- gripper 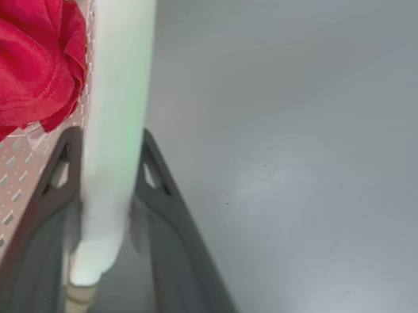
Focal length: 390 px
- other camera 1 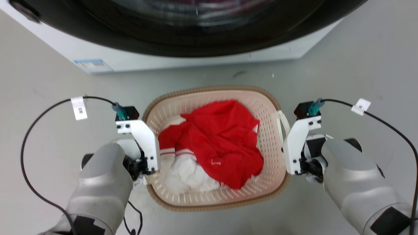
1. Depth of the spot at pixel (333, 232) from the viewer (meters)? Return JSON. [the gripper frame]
{"result_m": 0.426}
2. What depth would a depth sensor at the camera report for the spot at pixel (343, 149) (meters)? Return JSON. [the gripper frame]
{"result_m": 0.388}
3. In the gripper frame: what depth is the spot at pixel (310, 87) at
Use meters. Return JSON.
{"result_m": 0.359}
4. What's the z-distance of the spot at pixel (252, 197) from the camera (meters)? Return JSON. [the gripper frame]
{"result_m": 0.403}
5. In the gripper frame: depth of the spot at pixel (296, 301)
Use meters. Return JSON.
{"result_m": 0.461}
